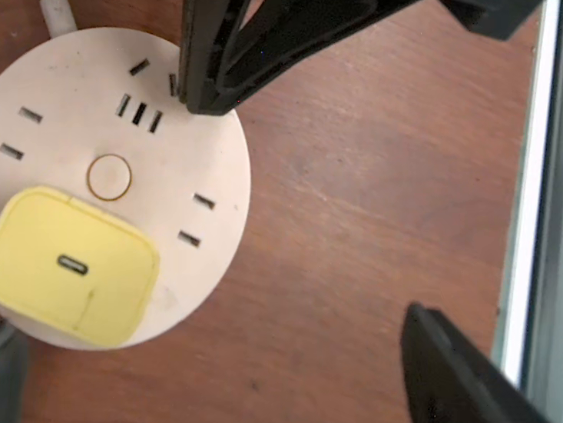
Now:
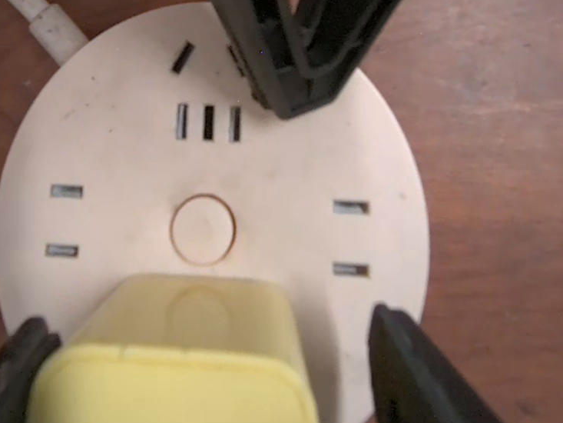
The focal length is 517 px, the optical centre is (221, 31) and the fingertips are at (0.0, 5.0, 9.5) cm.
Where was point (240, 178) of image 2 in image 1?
[144, 155]
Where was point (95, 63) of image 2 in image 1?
[82, 44]
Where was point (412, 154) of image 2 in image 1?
[250, 190]
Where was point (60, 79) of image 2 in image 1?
[55, 43]
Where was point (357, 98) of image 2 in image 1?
[233, 139]
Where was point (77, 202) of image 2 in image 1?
[34, 125]
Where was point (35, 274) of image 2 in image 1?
out of view
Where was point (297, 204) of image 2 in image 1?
[172, 187]
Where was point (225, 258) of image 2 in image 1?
[116, 199]
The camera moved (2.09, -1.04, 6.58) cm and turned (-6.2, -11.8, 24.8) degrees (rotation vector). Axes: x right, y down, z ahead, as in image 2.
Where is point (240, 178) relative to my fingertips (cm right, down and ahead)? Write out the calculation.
Match in image 1: (144, 155)
Lens distortion: small
Corrected for the turn = (144, 155) rotated by (6.2, 11.8, -24.8) degrees = (294, 96)
Parallax in y = 96 − 178 = -82 px
Pixels from centre = 96 − 31 = 65 px
Depth = (focal length × move down − pixels from centre × move ahead) ÷ parallax = (517 × (-1.04) − 65 × 6.58) ÷ (-82) = (-537.68 − 427.7) ÷ (-82) = -965.38 ÷ (-82) = 11.8 cm
Right of the camera ≈ 0.4 cm
Down from the camera ≈ 3.1 cm
From the fingertips = (right, down, depth) − fingertips = (0.4, 3.1, 11.8) − (0.0, 5.0, 9.5) = (0.4, -1.9, 2.3) cm
Would closing now pinch that exact spot? no
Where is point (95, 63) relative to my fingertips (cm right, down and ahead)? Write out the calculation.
Match in image 1: (82, 44)
Lens distortion: small
Corrected for the turn = (82, 44) rotated by (6.2, 11.8, -24.8) degrees = (194, 23)
Parallax in x = 194 − 95 = 99 px
Pixels from centre = 194 − 221 = -27 px
Depth = (focal length × move right − pixels from centre × move ahead) ÷ parallax = (517 × 2.09 − (-27) × 6.58) ÷ 99 = (1080.53 − (-177.66)) ÷ 99 = 1258.19 ÷ 99 = 12.7 cm
Right of the camera = (x − centre x) × depth ÷ focal length = (95 − 221) × 12.7 ÷ 517 = -3.1 cm
Down from the camera = (y − centre y) × depth ÷ focal length = (63 − 31) × 12.7 ÷ 517 = 0.8 cm
From the fingertips = (right, down, depth) − fingertips = (-3.1, 0.8, 12.7) − (0.0, 5.0, 9.5) = (-3.1, -4.2, 3.2) cm
Would closing now pinch that exact spot? no
